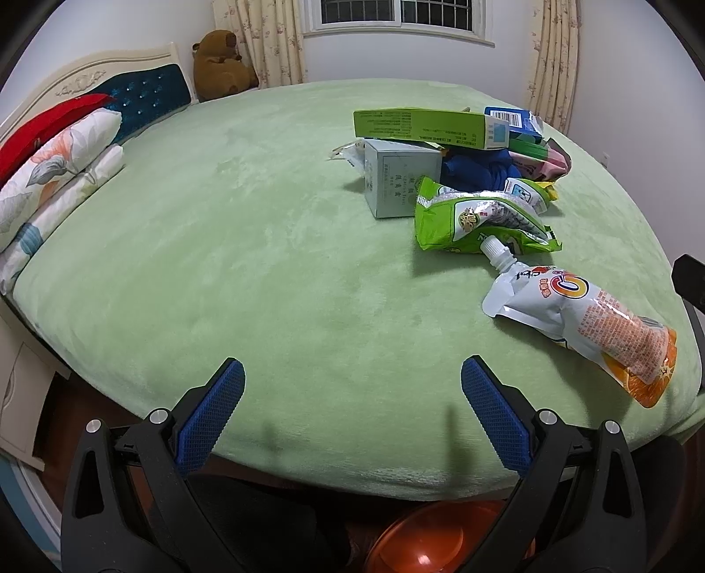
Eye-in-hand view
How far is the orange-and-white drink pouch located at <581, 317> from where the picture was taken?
4.2 in
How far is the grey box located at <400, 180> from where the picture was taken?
8.6 in
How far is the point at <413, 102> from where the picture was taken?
23.3 in
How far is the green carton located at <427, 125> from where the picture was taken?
8.1 in
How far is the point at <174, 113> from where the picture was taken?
47.0 in
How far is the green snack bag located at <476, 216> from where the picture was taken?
6.5 in
